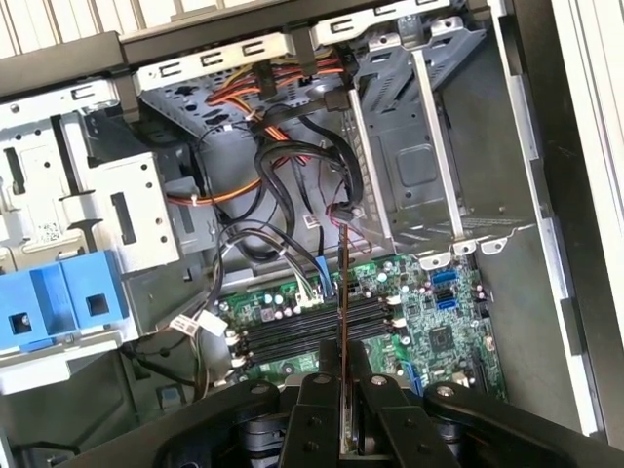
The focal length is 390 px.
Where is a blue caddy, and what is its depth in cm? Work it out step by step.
Pixel: (63, 297)
Edge pixels: (48, 264), (65, 334)
Size in pixels = sqrt((65 - 48)**2 + (334 - 264)**2) = 72 px
True size ~ 3.9 cm
Distance from the camera = focal length * true size / size in pixels = 390 * 3.9 / 72 = 21.1 cm
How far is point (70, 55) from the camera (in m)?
0.193
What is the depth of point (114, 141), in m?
0.241
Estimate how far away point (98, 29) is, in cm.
35.0
